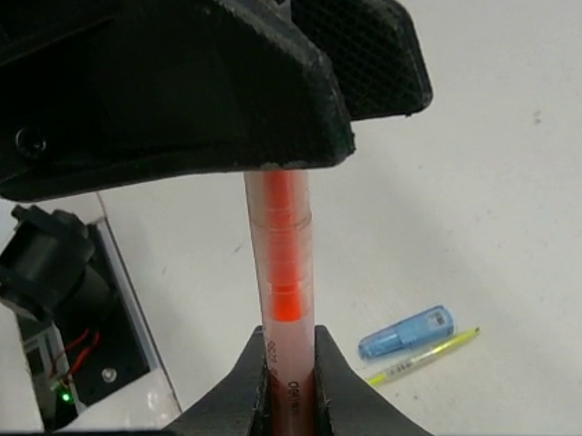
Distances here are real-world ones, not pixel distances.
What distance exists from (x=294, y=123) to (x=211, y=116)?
0.57 inches

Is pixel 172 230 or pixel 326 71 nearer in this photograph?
pixel 326 71

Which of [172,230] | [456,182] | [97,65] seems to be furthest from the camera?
[172,230]

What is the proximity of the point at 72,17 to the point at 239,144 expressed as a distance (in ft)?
0.113

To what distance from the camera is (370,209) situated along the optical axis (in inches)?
22.02

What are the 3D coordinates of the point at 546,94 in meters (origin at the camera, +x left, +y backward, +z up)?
(-0.276, -0.591, 0.133)

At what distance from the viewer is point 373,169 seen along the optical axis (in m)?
0.585

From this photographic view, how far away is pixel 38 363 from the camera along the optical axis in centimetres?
53.7

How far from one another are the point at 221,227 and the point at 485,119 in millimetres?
307

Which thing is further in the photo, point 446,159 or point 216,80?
point 446,159

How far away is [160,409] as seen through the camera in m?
0.485

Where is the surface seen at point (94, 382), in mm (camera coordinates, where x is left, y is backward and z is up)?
(184, -504, -155)

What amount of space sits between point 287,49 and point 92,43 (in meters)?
0.037

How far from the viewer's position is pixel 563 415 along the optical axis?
0.417 metres

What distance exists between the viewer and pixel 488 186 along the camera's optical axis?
0.545 metres

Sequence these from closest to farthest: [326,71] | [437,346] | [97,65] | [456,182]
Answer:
[326,71], [97,65], [437,346], [456,182]

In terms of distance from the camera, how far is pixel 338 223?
55.8cm

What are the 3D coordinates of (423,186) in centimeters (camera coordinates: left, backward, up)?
(-13.6, -56.1, 3.2)

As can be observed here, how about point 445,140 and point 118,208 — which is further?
point 118,208

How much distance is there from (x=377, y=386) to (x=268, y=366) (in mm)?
381

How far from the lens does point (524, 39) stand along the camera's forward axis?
640 mm

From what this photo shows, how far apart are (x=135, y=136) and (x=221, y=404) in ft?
0.151

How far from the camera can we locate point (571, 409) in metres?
0.419
